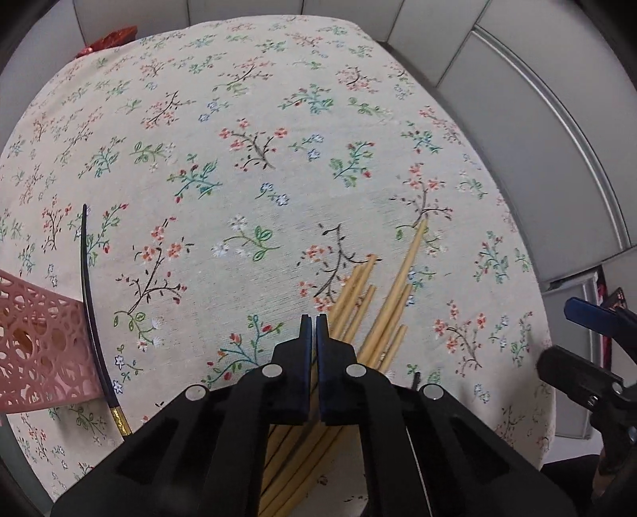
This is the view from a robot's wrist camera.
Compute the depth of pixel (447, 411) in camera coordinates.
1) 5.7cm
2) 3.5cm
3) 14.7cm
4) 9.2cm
1) 5.7cm
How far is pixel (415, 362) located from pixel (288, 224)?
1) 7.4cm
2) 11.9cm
2) 11.9cm
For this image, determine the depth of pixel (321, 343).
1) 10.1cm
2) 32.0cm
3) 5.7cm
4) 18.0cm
1) 10.1cm
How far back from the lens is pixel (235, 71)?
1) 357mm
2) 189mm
2) 189mm
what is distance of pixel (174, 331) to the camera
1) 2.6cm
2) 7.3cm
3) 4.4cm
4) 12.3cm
4) 12.3cm
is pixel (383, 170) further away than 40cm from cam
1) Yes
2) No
2) No
